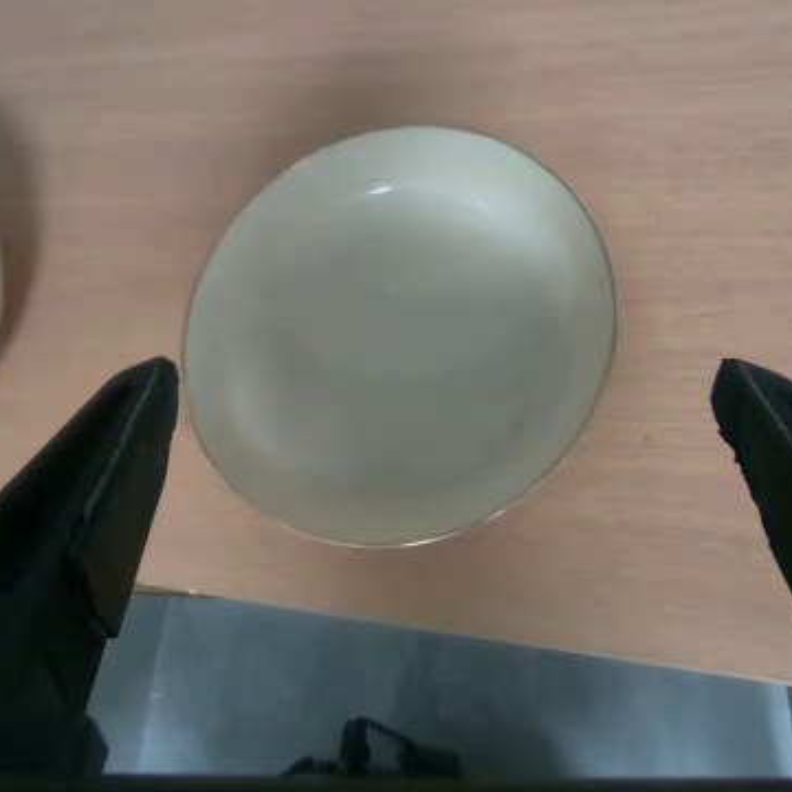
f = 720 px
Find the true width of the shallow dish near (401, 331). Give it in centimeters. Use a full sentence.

Edge to edge, the shallow dish near (401, 331) spans 14.2 cm.

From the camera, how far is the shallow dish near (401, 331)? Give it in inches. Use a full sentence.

The distance between the lens and the shallow dish near (401, 331) is 9.6 in.

